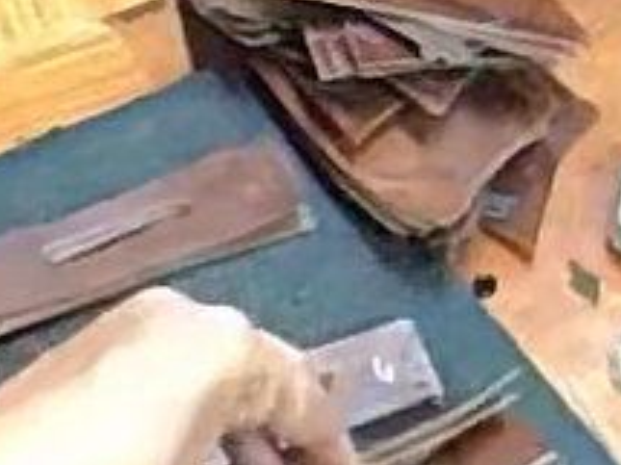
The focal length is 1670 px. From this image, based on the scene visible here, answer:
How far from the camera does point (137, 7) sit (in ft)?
2.248

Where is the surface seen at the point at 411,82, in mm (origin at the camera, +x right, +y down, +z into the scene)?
(34, -52, 587)

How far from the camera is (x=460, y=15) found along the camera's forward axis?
58.8 cm

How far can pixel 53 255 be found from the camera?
556mm

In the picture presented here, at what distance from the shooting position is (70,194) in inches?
22.77

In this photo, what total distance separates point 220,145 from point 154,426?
214 mm

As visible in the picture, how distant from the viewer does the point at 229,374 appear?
1.343ft

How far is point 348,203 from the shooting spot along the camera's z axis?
57.5 centimetres

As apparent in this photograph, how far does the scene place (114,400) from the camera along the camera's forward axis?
0.401m

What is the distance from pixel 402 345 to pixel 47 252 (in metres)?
0.122

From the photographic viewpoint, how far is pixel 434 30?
0.576 m

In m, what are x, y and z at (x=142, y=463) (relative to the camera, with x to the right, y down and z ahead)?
(-0.040, 0.056, 0.400)

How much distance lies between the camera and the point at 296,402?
432mm

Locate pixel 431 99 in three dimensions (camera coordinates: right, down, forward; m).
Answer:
(0.042, -0.046, 0.591)
